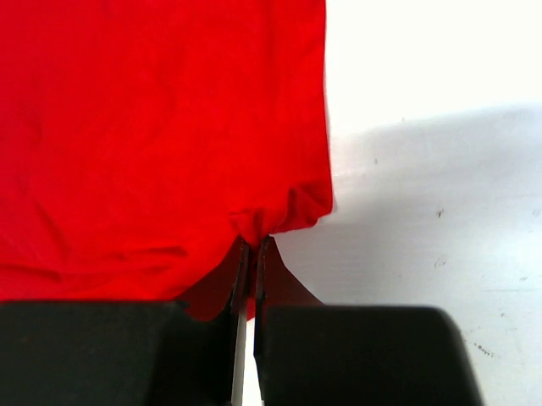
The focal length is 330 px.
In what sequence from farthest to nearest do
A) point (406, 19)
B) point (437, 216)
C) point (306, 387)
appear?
point (437, 216)
point (406, 19)
point (306, 387)

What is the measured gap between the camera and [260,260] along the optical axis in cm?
11.1

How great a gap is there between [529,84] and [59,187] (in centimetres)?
25.8

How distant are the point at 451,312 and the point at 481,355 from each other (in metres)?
0.03

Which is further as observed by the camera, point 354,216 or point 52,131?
point 52,131

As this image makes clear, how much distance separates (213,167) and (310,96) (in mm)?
63

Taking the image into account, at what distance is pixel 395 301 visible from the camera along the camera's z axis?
0.598 feet

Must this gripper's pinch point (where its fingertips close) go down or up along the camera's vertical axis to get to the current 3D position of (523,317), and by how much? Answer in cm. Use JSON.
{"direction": "down", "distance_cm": 4.0}

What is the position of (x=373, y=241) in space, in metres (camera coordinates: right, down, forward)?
(0.054, 0.018, 0.174)

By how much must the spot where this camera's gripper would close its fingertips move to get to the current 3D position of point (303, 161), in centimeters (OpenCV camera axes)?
(2.2, -4.0, 1.7)

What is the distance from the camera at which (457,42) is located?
0.451 ft

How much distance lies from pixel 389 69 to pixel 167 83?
110mm

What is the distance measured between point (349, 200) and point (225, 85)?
0.278 ft

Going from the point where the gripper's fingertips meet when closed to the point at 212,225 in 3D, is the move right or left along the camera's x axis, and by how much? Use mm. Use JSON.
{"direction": "left", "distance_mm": 27}

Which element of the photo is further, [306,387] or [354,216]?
[354,216]

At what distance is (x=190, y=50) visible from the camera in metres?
0.16

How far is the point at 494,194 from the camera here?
153 mm

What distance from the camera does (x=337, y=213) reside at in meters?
0.17

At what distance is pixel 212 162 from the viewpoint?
179 mm

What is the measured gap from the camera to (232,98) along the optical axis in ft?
0.54

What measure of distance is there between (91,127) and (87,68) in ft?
0.10

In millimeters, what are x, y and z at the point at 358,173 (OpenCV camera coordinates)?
(43, -17, 165)

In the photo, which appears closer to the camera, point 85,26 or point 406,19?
point 406,19

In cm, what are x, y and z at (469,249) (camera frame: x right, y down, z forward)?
(9.9, 2.1, 16.4)

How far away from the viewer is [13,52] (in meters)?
0.19

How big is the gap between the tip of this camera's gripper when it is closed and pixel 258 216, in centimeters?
3.1

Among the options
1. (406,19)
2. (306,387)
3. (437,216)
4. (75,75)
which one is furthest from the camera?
(75,75)
